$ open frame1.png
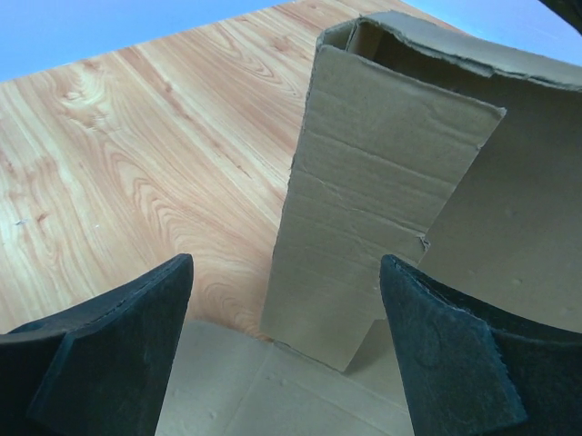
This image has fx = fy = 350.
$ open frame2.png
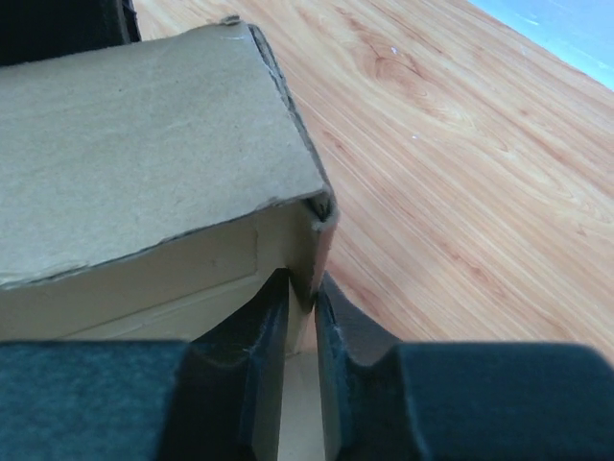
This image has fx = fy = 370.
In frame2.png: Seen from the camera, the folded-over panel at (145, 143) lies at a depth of 9 cm.
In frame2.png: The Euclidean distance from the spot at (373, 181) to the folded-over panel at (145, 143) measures 23 cm.
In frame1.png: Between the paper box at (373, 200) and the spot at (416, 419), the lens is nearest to the spot at (416, 419).
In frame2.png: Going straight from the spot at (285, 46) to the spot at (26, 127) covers 33 cm.
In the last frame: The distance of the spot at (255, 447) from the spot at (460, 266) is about 23 cm.
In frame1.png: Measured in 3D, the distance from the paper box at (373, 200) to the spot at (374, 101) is 4 cm.
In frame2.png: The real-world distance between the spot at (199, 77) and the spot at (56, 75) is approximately 4 cm.
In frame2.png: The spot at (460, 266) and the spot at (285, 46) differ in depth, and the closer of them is the spot at (460, 266).
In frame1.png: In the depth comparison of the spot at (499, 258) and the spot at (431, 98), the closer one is the spot at (431, 98).
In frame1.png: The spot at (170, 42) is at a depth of 46 cm.
